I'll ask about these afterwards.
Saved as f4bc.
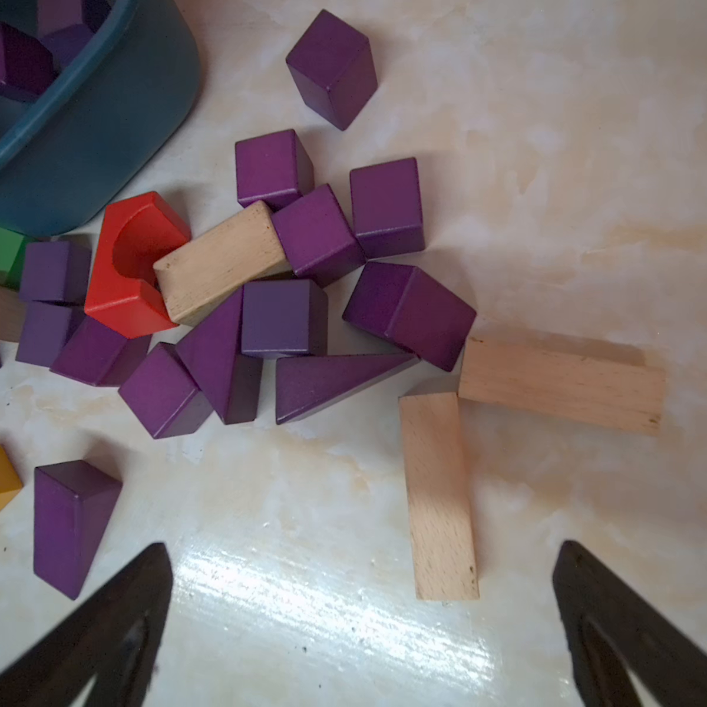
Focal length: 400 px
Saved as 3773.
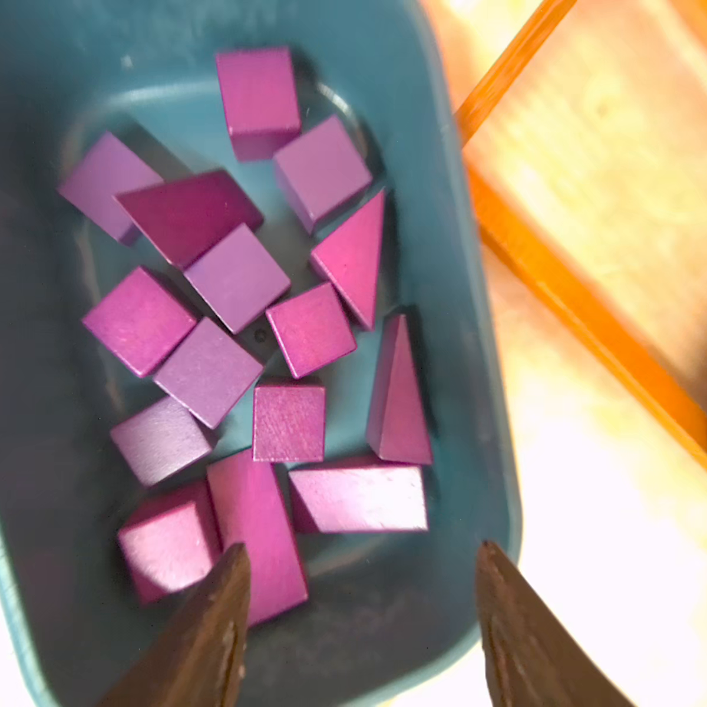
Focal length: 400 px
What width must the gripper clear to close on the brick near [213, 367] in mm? 31 mm
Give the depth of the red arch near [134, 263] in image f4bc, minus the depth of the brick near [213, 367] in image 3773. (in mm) 35 mm
